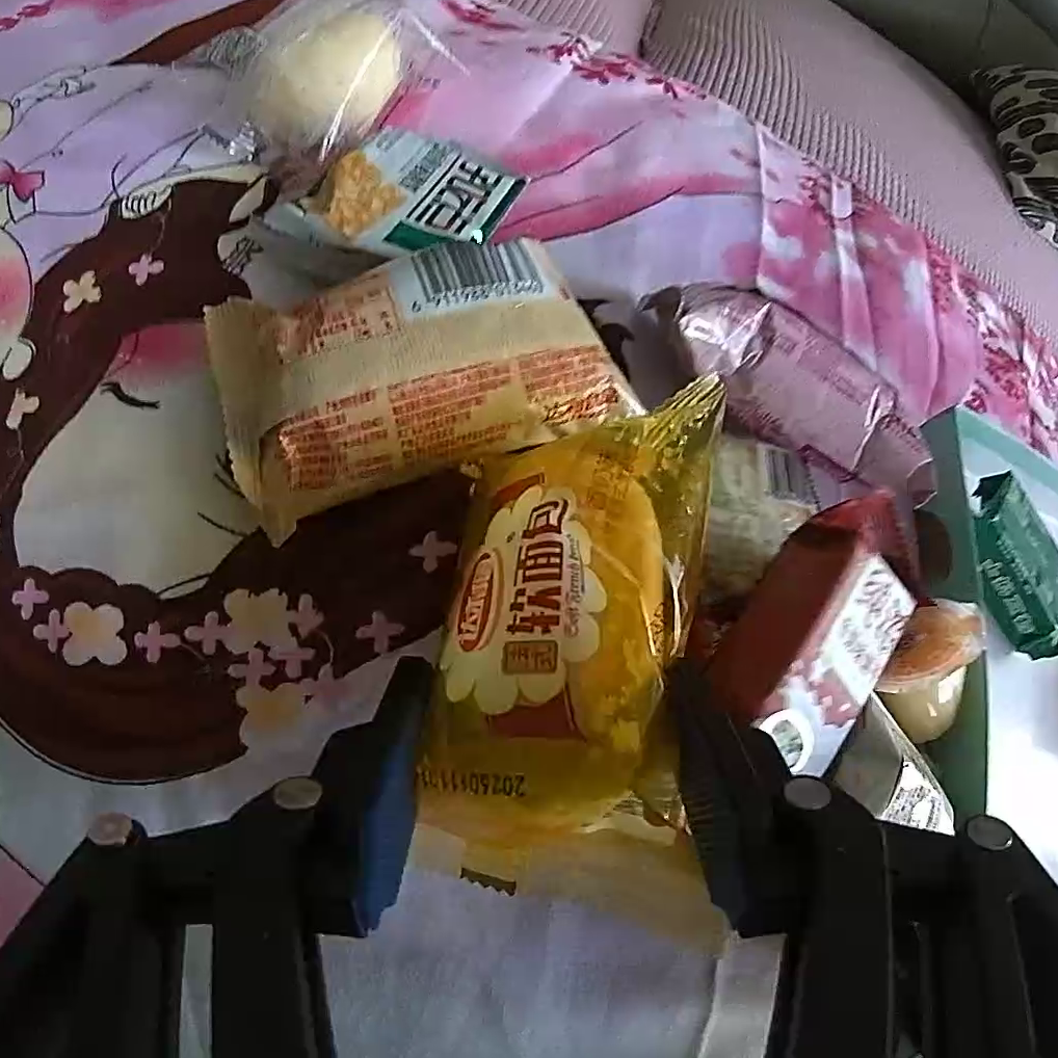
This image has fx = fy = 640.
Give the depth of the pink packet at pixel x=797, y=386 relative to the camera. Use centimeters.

Close to 16.8 cm.

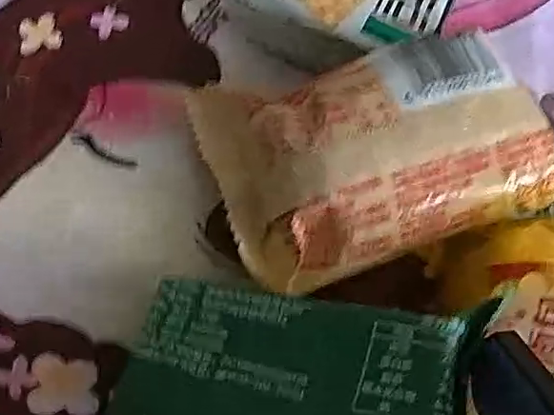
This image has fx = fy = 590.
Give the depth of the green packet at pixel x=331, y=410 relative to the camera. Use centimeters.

Close to 10.1 cm.

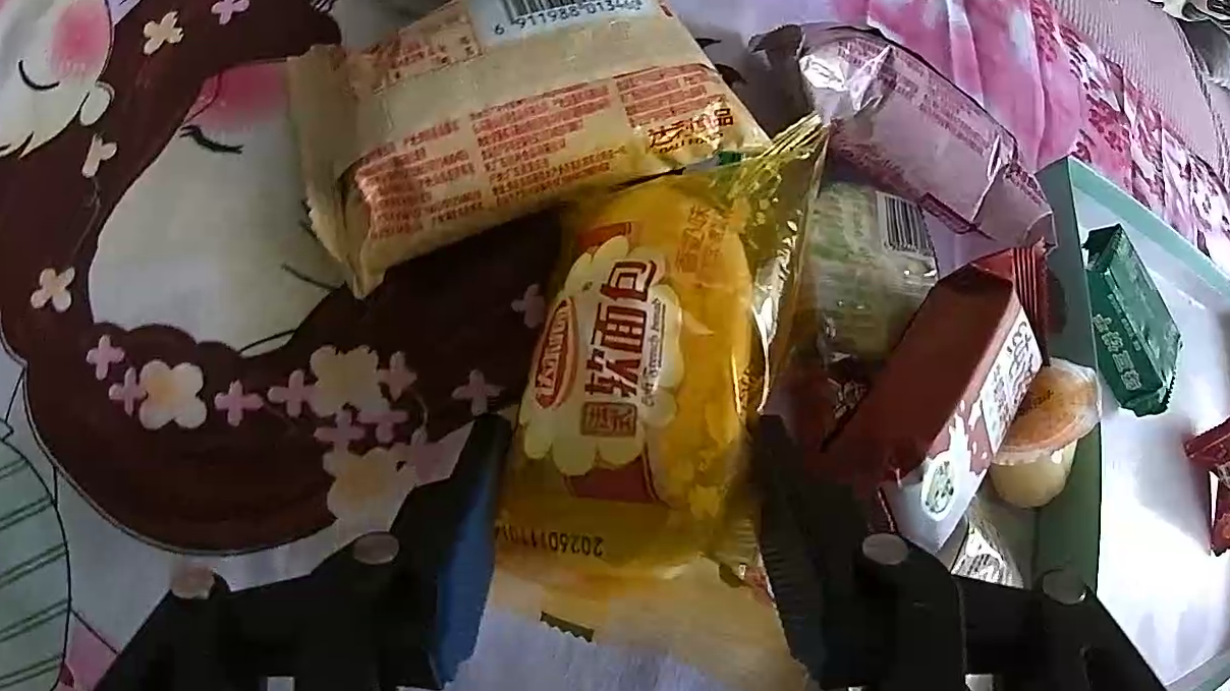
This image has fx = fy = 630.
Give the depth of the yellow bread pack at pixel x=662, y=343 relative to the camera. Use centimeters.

Close to 10.5 cm.

